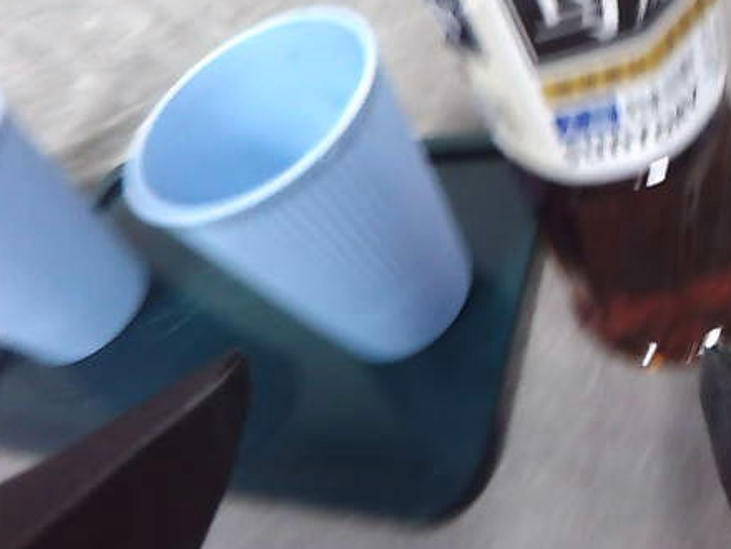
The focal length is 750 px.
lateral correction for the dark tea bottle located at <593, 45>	right
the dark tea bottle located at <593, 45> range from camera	14.8 centimeters
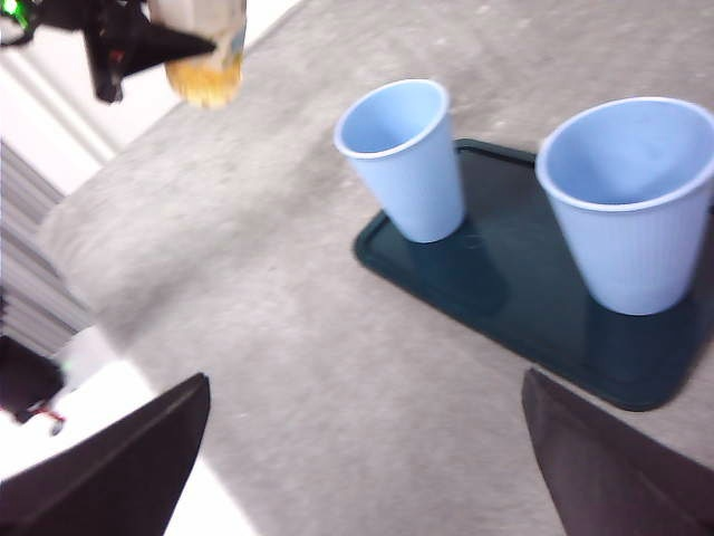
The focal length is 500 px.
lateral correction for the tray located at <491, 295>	right
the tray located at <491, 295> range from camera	35.8 centimeters
